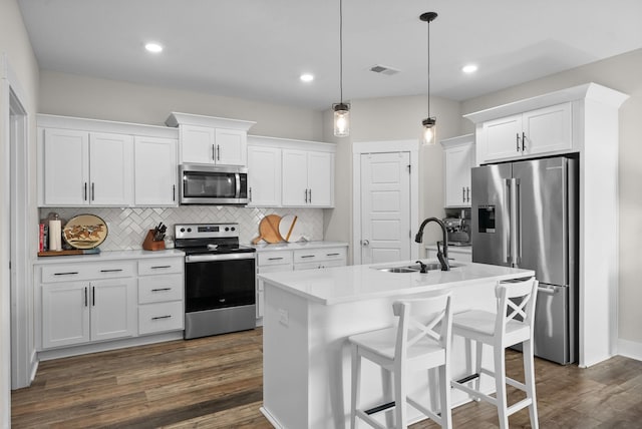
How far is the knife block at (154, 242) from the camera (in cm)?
450.0
